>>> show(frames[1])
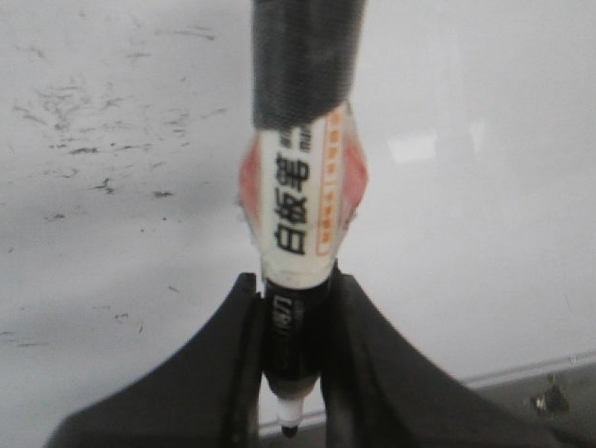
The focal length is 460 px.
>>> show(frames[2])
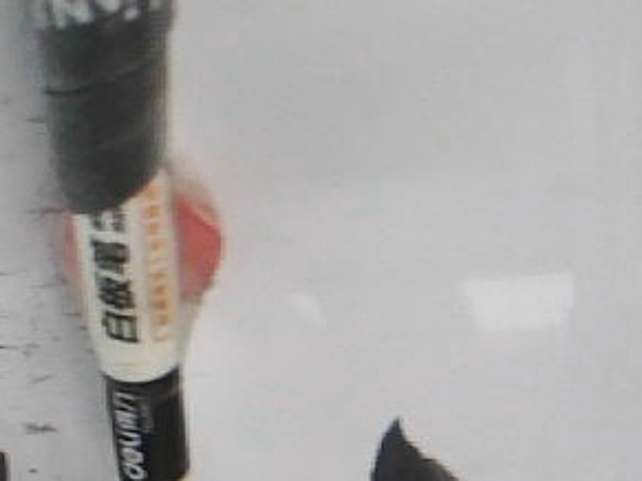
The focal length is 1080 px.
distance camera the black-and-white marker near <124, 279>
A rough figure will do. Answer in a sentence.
That's 17 cm.
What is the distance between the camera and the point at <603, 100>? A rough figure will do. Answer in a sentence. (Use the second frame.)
I'd estimate 20 cm.
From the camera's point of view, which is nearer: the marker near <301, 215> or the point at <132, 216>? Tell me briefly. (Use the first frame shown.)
Looks like the marker near <301, 215>.
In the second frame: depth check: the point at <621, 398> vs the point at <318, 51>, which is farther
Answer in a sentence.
The point at <621, 398> lies farther out.
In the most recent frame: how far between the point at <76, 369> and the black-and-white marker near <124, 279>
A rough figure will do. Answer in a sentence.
I'd say 5 cm.
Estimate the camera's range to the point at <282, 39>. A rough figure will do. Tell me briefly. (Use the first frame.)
8 cm from the camera.
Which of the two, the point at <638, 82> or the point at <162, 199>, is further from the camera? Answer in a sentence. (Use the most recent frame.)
I'd go with the point at <638, 82>.
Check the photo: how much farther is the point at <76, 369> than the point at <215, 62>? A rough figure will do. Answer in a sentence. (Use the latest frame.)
The point at <76, 369> sits 3 cm further back.
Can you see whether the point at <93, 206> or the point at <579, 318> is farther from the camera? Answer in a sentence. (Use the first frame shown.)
The point at <579, 318> is deeper.
